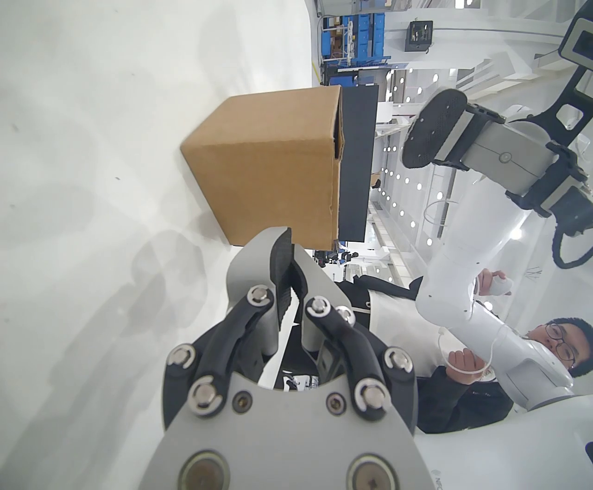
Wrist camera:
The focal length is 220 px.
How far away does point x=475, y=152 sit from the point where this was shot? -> About 17.7 cm from the camera.
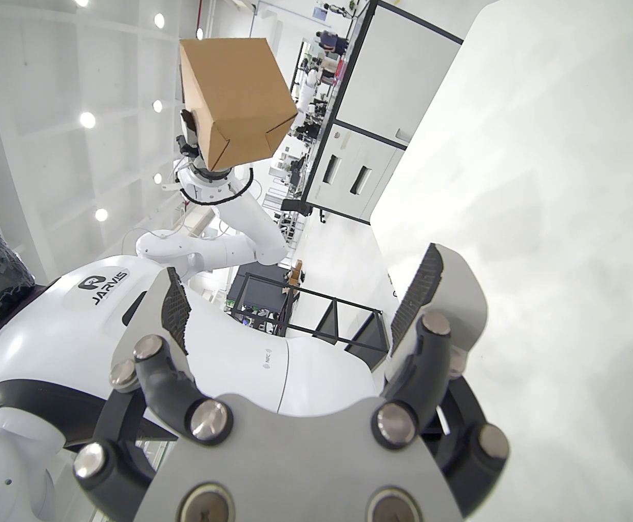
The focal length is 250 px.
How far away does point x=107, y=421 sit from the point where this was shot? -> About 6.5 cm from the camera.
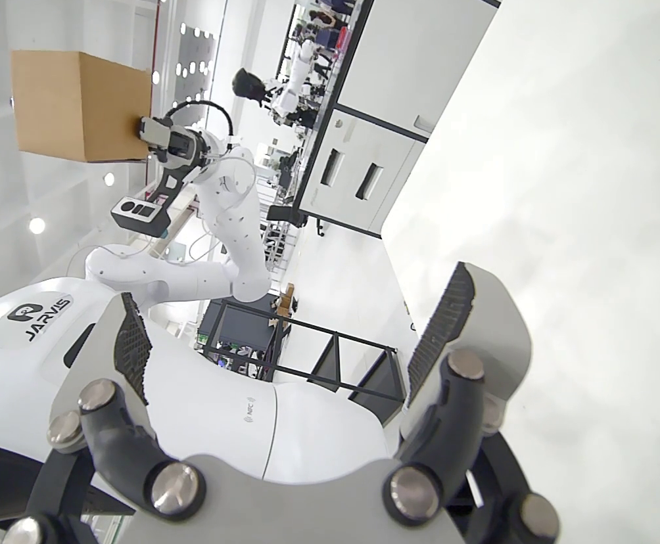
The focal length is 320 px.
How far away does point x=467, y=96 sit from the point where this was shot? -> About 61.0 cm from the camera.
